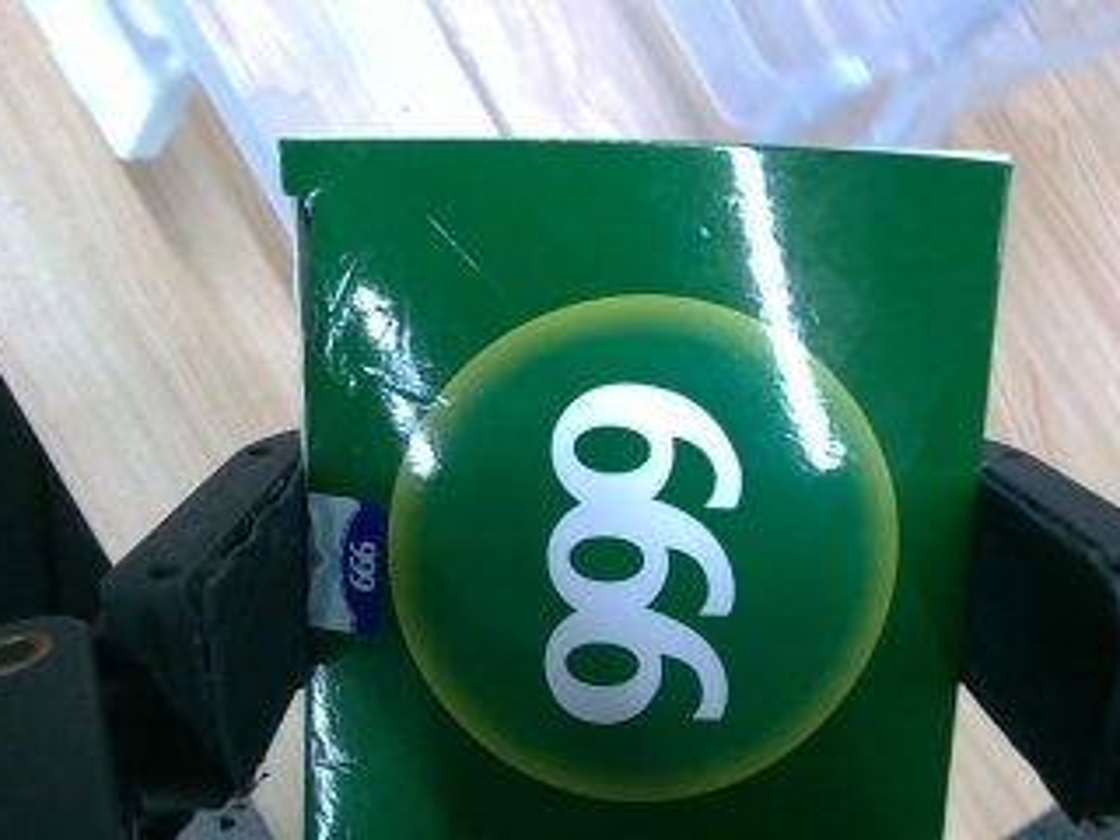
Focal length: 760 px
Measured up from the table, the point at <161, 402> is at 0.0 centimeters.
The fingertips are 18.8 centimeters off the table.
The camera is 30.0 centimeters above the table.
